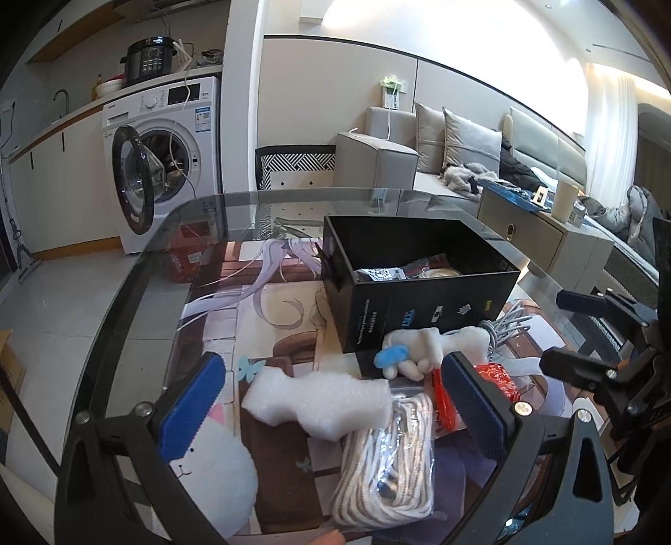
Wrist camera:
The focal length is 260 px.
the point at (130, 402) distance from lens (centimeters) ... 14
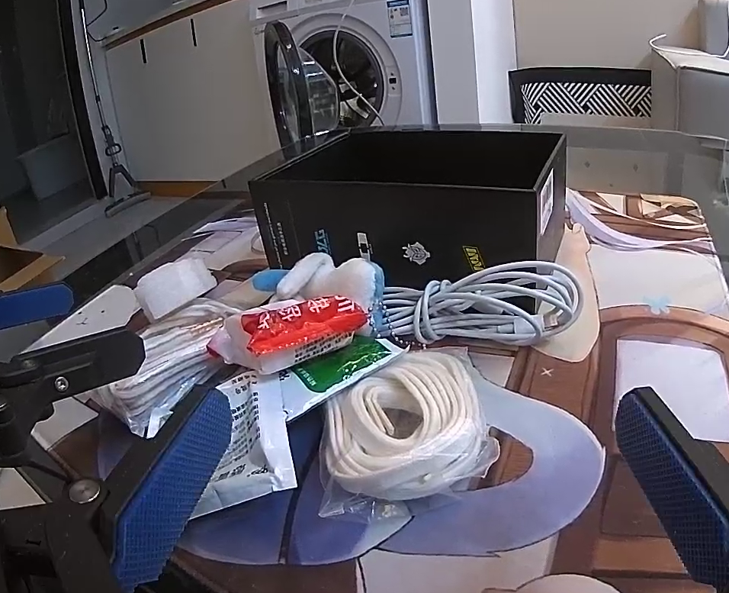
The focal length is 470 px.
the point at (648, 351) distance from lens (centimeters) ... 20
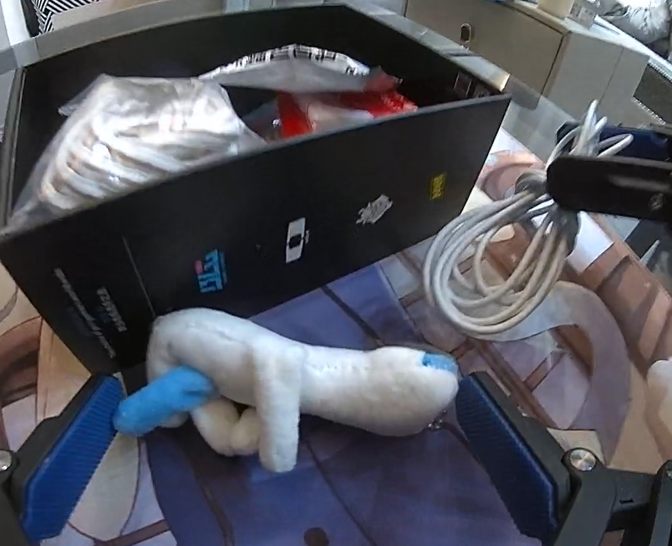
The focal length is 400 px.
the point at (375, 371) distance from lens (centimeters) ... 10
